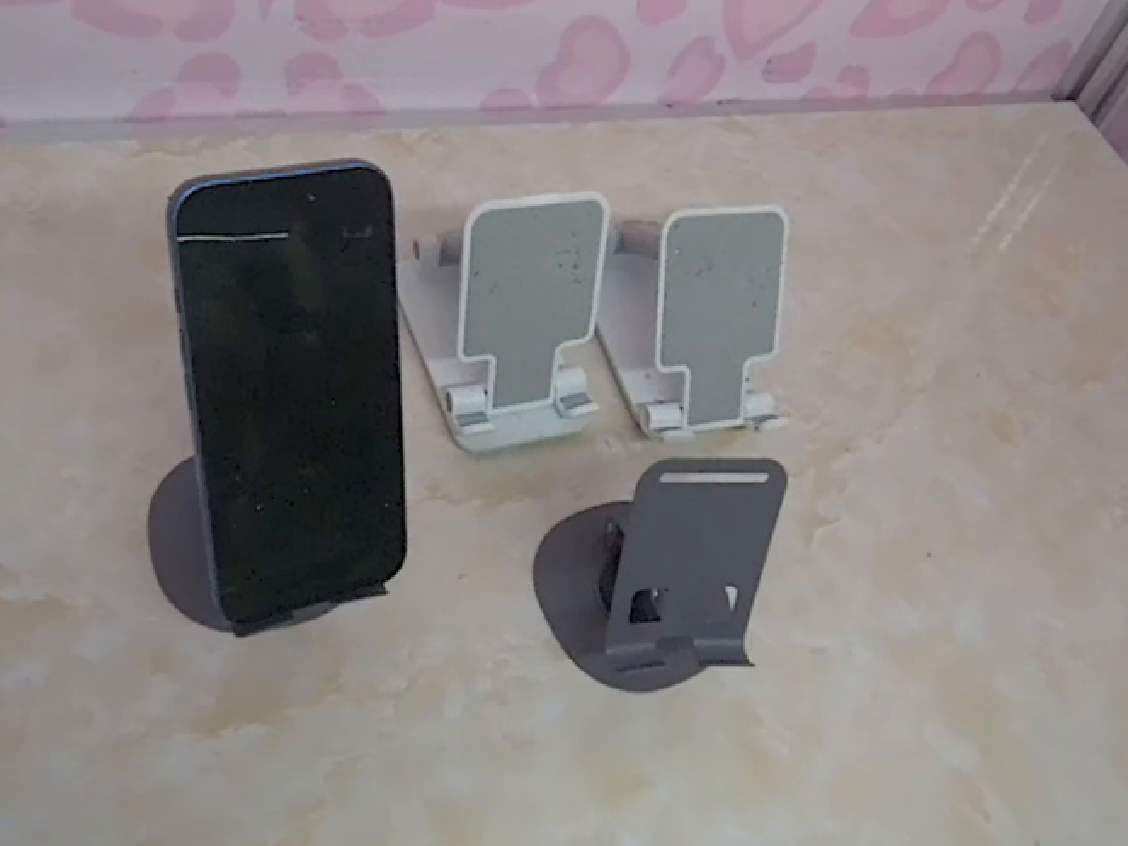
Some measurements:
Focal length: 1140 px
Which side edge of the image, left or right, would the grey-edged phone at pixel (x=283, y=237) reach first if pushed sideways along the shortest route out?
left

Would it be wrong to say the grey-edged phone is in the right half of the picture?
yes

